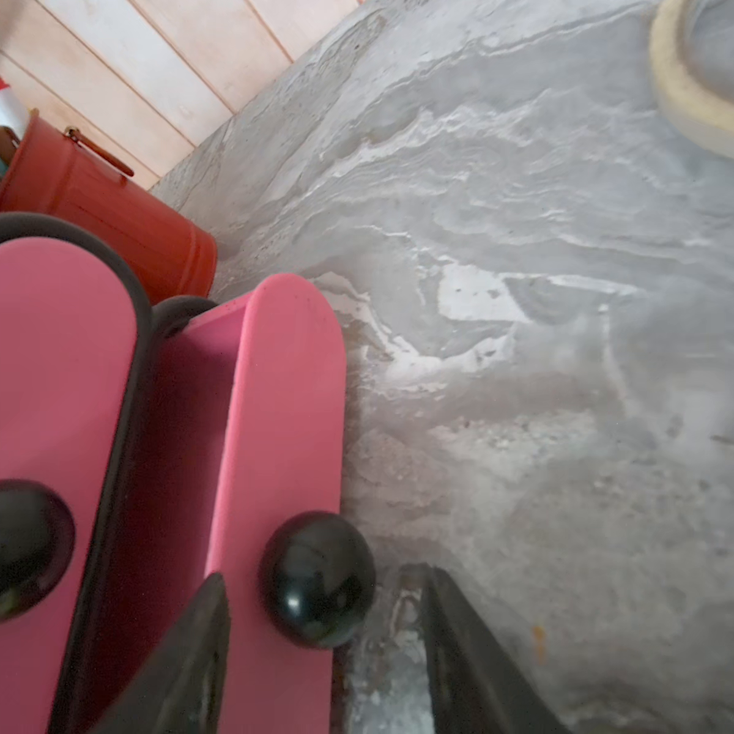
Is the bottom drawer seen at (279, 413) less than 4 inches away from the gripper tips or not? Answer: Yes.
Guess how far the black knob is from the lens. Measure in inches. Roughly is fine. Answer: 4 inches.
